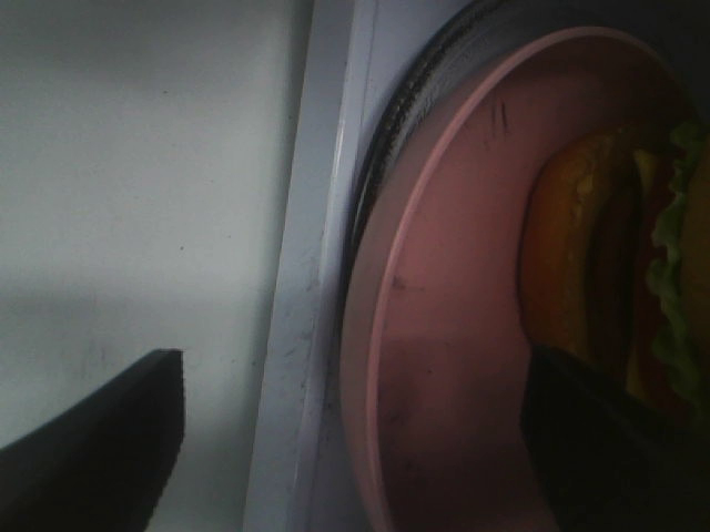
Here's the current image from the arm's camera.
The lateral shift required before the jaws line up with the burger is 9cm right.
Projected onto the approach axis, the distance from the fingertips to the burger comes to 7cm.
